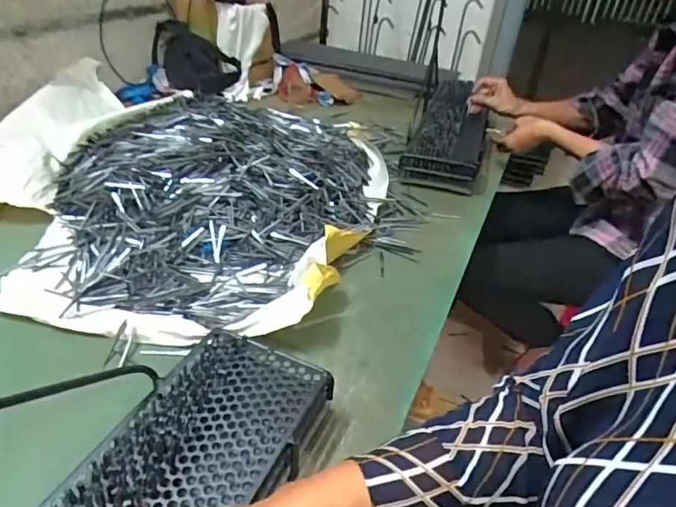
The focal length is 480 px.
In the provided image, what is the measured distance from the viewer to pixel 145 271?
0.67 m

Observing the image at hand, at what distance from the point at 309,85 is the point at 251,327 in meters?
1.13

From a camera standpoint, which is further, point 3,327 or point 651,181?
point 651,181

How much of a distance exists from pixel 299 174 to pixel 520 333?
0.70 metres

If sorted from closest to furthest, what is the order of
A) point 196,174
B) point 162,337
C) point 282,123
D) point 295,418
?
point 295,418 → point 162,337 → point 196,174 → point 282,123

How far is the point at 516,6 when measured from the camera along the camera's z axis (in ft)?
8.13

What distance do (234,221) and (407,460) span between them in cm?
55.8

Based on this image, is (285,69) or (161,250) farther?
(285,69)

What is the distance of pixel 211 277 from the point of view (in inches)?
27.34

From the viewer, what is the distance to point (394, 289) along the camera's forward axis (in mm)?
739

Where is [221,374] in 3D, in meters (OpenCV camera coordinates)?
(-0.117, 0.121, 0.478)

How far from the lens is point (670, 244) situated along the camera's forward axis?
0.927 feet

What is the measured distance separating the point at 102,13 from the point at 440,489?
4.583ft

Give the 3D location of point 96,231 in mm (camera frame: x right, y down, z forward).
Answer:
(-374, -34, 725)

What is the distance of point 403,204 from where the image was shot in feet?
3.14

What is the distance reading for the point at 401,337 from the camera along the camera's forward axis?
651 mm

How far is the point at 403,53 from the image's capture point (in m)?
2.10

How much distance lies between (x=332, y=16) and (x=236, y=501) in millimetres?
2484

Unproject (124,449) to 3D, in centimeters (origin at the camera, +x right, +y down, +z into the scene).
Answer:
(-18.0, 16.5, 39.6)

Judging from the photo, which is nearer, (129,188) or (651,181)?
(129,188)

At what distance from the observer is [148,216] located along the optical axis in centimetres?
74.8

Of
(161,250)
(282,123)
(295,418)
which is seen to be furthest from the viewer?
(282,123)

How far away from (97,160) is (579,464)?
34.13 inches
